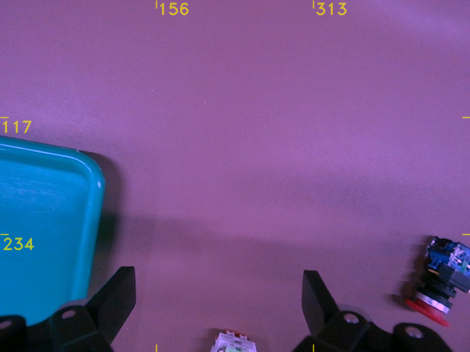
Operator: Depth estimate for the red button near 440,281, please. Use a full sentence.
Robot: From the lens, the red button near 440,281 is about 26.9 centimetres away.
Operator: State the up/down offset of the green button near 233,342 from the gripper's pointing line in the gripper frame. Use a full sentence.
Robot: Seen from the wrist camera, the green button near 233,342 sits off the gripper axis vertically, at 9.8 centimetres down.
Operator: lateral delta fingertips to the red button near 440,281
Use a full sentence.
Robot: I need to move sideways to line up with the red button near 440,281, and the move is 20.4 centimetres to the right.
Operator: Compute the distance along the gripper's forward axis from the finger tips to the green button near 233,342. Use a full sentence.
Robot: Moving straight along its axis, the tool tip reaches the level of the green button near 233,342 after 9.1 centimetres.
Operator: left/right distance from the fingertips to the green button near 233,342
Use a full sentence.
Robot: The lateral shift required before the jaws line up with the green button near 233,342 is 0.7 centimetres to the right.
